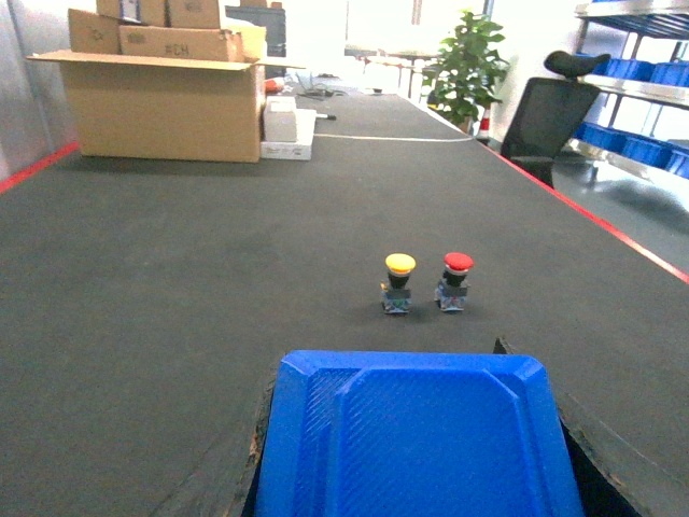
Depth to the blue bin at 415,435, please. 6.9 cm.
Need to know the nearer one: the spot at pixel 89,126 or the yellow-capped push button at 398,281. The yellow-capped push button at 398,281.
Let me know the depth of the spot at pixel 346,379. 7.3 cm.
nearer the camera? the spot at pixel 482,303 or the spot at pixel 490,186 The spot at pixel 482,303.
